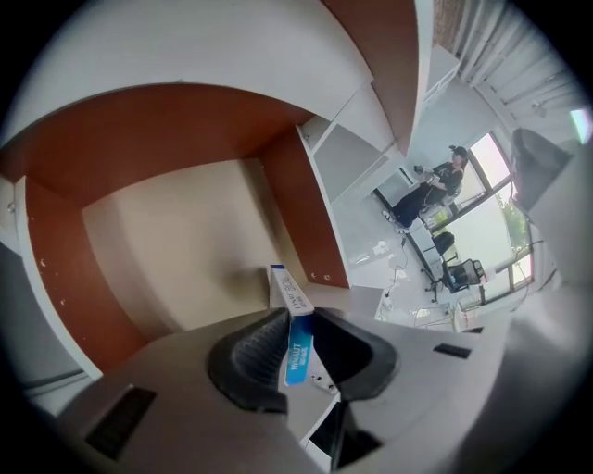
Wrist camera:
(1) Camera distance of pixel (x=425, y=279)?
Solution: It's 83.9 inches away.
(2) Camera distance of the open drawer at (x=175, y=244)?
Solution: It's 5.1 inches away.
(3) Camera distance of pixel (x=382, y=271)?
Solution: It's 55.4 inches away.
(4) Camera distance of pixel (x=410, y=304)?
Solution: It's 66.1 inches away.
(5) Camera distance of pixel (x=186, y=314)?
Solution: It's 5.0 inches away.
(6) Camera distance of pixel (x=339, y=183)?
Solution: It's 25.9 inches away.
